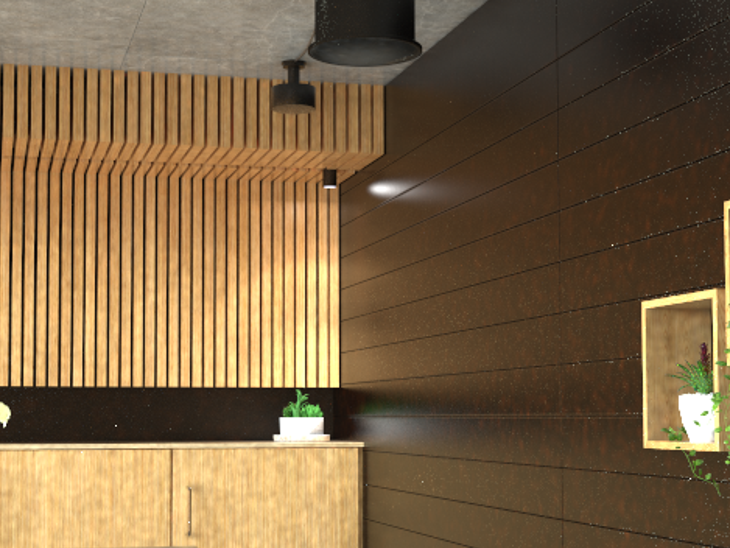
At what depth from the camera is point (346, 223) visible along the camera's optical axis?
9.50m

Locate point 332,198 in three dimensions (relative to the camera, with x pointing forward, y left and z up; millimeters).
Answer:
(9678, 231, 525)

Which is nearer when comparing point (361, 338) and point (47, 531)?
point (47, 531)

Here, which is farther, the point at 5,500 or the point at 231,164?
the point at 231,164

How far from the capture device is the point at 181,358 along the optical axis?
9283mm

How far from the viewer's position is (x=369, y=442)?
879cm

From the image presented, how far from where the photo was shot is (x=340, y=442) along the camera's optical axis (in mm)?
8885

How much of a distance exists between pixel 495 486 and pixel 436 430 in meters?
0.93

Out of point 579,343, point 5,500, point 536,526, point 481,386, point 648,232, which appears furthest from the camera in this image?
point 5,500

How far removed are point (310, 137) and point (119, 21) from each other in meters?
1.67

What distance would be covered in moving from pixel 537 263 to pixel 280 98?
2.37m

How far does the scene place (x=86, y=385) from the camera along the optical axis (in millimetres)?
9096

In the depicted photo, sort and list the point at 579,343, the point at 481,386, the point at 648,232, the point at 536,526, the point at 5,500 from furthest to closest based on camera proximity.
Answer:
the point at 5,500
the point at 481,386
the point at 536,526
the point at 579,343
the point at 648,232

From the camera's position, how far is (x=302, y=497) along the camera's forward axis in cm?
880

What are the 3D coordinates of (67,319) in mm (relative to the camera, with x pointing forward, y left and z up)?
(9111, 1976, -305)

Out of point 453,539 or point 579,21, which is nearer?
point 579,21

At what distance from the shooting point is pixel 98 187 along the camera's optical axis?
9256 millimetres

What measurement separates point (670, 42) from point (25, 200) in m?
5.28

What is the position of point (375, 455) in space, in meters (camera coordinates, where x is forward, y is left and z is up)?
(8.64, -0.07, -1.14)

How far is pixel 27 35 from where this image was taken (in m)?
7.46

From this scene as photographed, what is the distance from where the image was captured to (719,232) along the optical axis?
15.3ft

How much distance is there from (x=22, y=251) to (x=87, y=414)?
1.19m

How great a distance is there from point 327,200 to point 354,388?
1.47 metres
